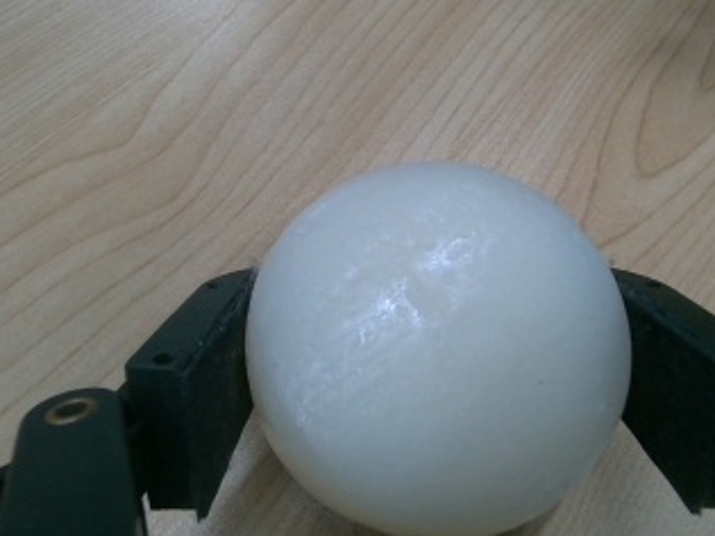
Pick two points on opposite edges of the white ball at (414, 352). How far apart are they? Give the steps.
Physical span ≈ 5.9 cm
Edges: (248, 352), (629, 352)
Apparent span = 629 − 248 = 381 px
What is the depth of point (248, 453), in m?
0.103
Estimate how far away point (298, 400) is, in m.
0.070
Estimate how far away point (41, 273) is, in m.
0.120
